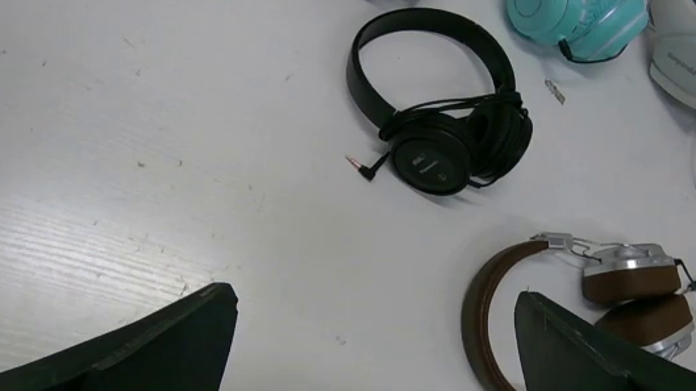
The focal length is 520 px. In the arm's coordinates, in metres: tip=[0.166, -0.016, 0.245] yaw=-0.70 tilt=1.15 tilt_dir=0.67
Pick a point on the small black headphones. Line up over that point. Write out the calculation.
Small black headphones: at (441, 153)
Spot straight below the gripper: (245, 333)
Error right in the picture ≈ 0.126 m
Error up in the picture ≈ 0.135 m
Picture right, in the arm's axes = (cos(yaw), sin(yaw)) = (cos(-0.70), sin(-0.70)) = (0.765, -0.644)
Picture up, in the arm's axes = (-sin(yaw), cos(yaw)) = (0.644, 0.765)
Move = error right × picture right + error up × picture up = 0.126 × (0.765, -0.644) + 0.135 × (0.644, 0.765) = (0.183, 0.022) m
Goal = tip + move = (0.166, -0.016) + (0.183, 0.022) = (0.349, 0.006) m
Distance to move = √(0.183² + 0.022²) = 0.184 m
Lined up before moving (within 0.02 m)? 0.184 ≥ 0.02, so no
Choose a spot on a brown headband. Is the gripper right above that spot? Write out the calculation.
Brown headband: at (486, 282)
Spot straight below the gripper: (245, 333)
Error right in the picture ≈ 0.191 m
Error up in the picture ≈ 0.047 m
Picture right, in the arm's axes = (cos(yaw), sin(yaw)) = (cos(-0.70), sin(-0.70)) = (0.765, -0.644)
Picture up, in the arm's axes = (-sin(yaw), cos(yaw)) = (0.644, 0.765)
Move = error right × picture right + error up × picture up = 0.191 × (0.765, -0.644) + 0.047 × (0.644, 0.765) = (0.176, -0.087) m
Goal = tip + move = (0.166, -0.016) + (0.176, -0.087) = (0.342, -0.103) m
Distance to move = √(0.176² + (-0.087)²) = 0.196 m
Lined up (within 0.02 m)? 0.196 ≥ 0.02, so no
